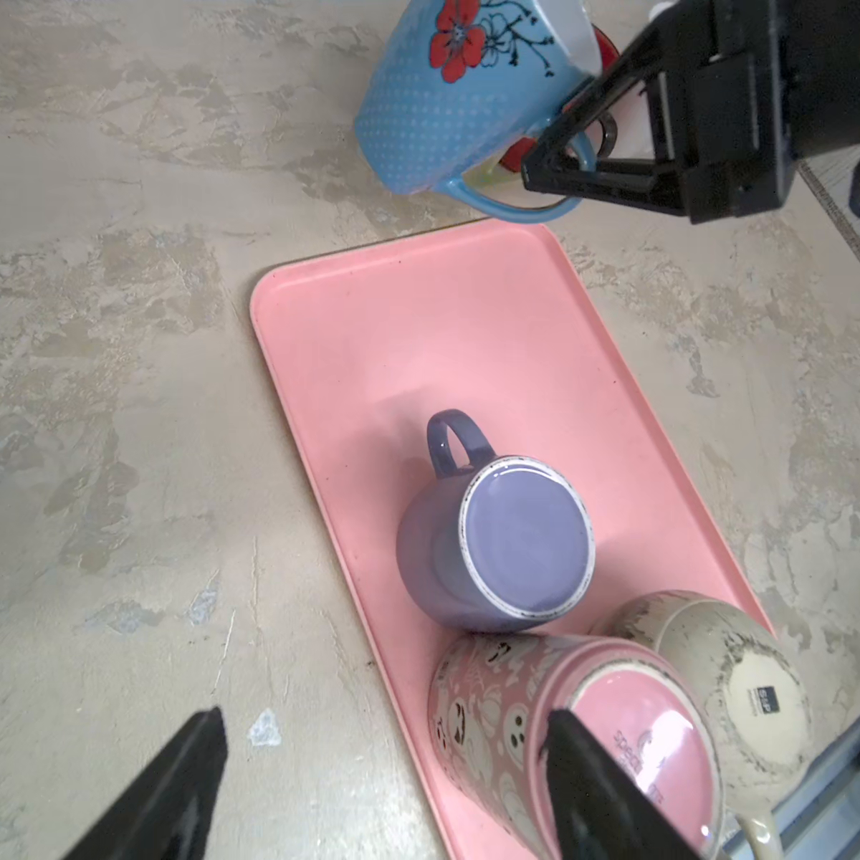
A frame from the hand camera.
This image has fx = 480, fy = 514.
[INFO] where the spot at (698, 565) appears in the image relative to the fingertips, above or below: above
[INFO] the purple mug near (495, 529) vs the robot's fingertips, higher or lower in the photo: higher
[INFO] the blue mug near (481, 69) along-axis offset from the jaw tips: 179 mm
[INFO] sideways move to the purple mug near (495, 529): right by 56 mm
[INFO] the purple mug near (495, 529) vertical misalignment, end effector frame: down by 63 mm
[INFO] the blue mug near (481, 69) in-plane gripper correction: right by 44 mm, then up by 118 mm
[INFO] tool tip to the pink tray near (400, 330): 285 mm
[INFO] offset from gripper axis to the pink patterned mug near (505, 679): right by 56 mm, then down by 106 mm
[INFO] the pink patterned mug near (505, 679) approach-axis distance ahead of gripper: 80 mm
